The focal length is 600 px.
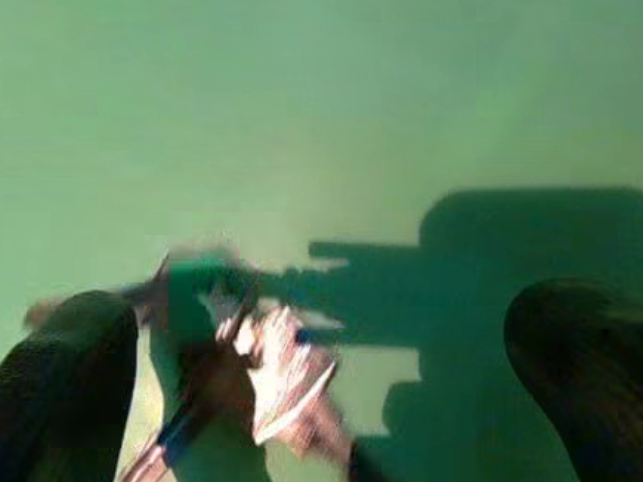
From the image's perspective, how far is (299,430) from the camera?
109 millimetres

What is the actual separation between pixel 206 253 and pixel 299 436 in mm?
40

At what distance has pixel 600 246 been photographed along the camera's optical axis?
0.119 m

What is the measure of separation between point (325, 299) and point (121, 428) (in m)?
0.044

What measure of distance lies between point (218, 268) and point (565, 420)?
67 mm

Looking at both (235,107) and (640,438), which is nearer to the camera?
(640,438)

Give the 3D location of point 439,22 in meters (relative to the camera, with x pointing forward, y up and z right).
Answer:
(0.126, 0.044, 0.024)

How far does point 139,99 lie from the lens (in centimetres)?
12.4

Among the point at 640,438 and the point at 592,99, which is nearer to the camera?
the point at 640,438

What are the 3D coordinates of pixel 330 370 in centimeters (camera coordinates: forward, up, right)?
(11.1, -2.4, 0.2)

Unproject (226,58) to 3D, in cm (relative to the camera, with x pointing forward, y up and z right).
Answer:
(12.6, 3.8, -2.0)

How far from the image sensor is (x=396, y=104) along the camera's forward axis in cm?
12.3

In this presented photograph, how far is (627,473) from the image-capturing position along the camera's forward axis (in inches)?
2.83

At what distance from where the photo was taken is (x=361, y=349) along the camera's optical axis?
11.3cm

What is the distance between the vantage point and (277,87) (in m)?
0.124

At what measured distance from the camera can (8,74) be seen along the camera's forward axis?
0.406ft

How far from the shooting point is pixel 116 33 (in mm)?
126

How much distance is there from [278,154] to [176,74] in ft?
0.091

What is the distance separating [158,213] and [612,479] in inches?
3.49

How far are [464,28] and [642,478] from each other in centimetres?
9.0

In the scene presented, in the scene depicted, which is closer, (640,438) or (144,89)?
(640,438)
